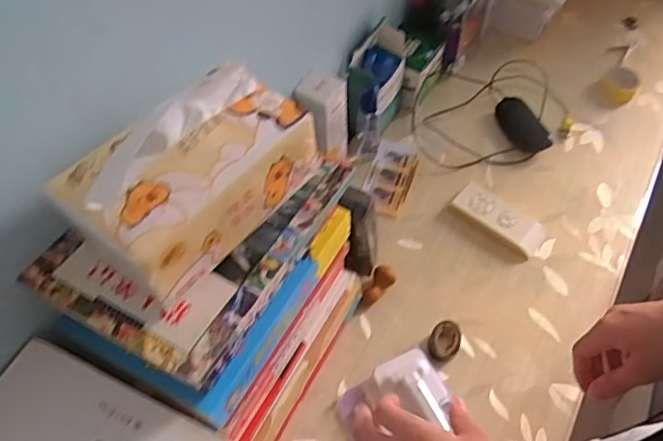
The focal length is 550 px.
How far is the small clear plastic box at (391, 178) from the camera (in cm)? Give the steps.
Opposite edges: (406, 140), (382, 214)
True size ≈ 10.8 cm
Size in pixels = √((406 − 382)² + (214 − 140)²) = 78 px
Depth = focal length × true size ÷ size in pixels = 550 × 10.8 ÷ 78 = 76.2 cm
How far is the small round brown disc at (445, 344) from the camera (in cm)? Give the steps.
Opposite edges: (443, 320), (443, 364)
True size ≈ 5.2 cm
Size in pixels = 364 − 320 = 44 px
Depth = focal length × true size ÷ size in pixels = 550 × 5.2 ÷ 44 = 65.0 cm
